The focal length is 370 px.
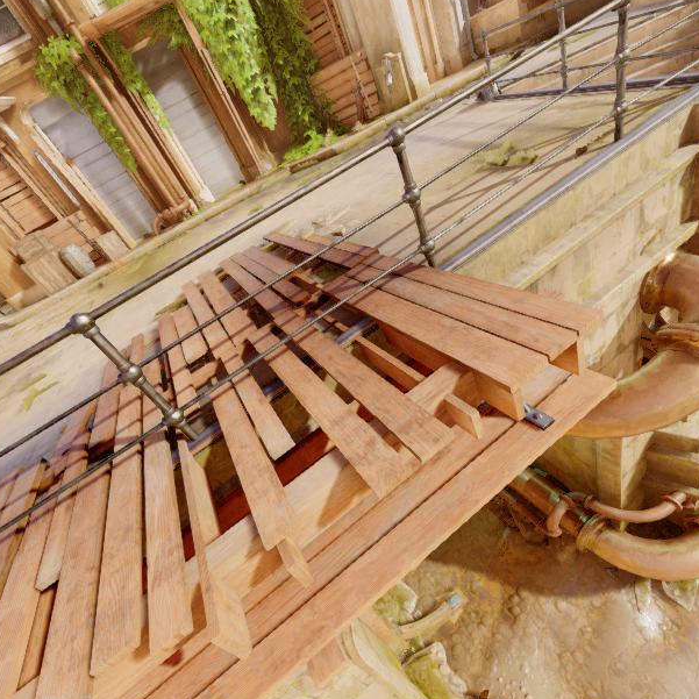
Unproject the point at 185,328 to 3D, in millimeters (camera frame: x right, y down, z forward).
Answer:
(-1694, -212, 3800)

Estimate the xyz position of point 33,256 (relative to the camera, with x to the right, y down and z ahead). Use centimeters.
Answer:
(-872, -255, 1010)

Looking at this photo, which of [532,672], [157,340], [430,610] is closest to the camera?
[157,340]

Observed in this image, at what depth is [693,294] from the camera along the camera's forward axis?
3.45m

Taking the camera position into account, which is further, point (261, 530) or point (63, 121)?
point (63, 121)

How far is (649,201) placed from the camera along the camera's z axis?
3.33 meters

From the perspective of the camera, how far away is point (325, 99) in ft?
36.3

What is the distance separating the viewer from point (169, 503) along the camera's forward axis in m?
1.85

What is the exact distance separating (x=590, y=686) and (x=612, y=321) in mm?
5516

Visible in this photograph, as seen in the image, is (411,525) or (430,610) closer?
(411,525)

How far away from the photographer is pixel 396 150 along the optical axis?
89.5 inches

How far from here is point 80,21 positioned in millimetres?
9126

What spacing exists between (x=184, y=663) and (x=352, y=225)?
4.23m

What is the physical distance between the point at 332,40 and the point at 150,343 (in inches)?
417

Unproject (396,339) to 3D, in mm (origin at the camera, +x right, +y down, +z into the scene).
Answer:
(301, -65, 2446)

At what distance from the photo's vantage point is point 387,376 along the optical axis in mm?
2370

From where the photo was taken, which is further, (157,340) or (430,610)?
(430,610)

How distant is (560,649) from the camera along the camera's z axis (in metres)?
5.81

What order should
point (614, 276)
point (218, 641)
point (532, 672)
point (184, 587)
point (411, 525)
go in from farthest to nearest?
point (532, 672)
point (614, 276)
point (411, 525)
point (184, 587)
point (218, 641)

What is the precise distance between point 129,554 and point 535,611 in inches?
276

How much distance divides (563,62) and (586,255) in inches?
144

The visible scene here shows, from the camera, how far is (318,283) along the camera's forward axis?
11.2ft

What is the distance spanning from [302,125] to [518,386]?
12217 mm
